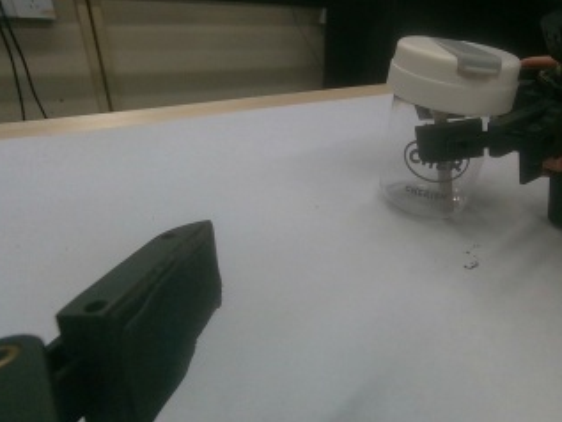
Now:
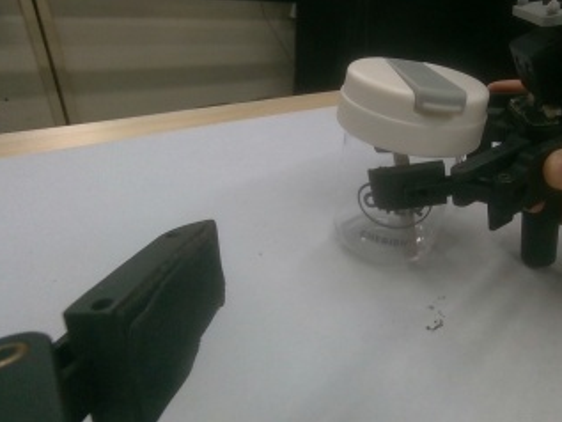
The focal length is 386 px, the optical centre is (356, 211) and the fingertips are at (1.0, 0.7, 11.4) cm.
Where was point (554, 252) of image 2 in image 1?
out of view
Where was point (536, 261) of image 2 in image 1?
out of view
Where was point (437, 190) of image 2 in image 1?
[475, 142]
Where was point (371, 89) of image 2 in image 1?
[419, 57]
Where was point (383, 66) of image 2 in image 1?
[428, 41]
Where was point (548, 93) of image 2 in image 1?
out of view
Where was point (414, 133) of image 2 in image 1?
[456, 94]
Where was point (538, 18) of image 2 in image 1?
out of view
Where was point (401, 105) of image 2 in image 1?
[446, 69]
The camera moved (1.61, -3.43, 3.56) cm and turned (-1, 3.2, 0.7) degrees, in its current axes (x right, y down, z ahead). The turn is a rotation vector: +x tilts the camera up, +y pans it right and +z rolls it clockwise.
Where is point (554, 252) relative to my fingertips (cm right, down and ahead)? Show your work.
In image 1: out of view, so can't triangulate
Estimated depth: about 25.8 cm
Right of the camera = (x - centre x) * depth / focal length = (554 - 356) * 25.8 / 386 = 13.2 cm
Down from the camera = (y - centre y) * depth / focal length = (252 - 211) * 25.8 / 386 = 2.7 cm
From the fingertips = (right, down, depth) - fingertips = (13.2, 2.7, 25.8) - (1.0, 0.7, 11.4) = (12.2, 2.0, 14.4) cm
Is that point where the fingertips would close? no
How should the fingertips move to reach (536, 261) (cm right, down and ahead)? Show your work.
In image 1: out of view, so can't triangulate
Estimated depth: about 26.1 cm
Right of the camera = (x - centre x) * depth / focal length = (536 - 356) * 26.1 / 386 = 12.2 cm
Down from the camera = (y - centre y) * depth / focal length = (261 - 211) * 26.1 / 386 = 3.4 cm
From the fingertips = (right, down, depth) - fingertips = (12.2, 3.4, 26.1) - (1.0, 0.7, 11.4) = (11.2, 2.7, 14.7) cm
Is that point where the fingertips would close? no
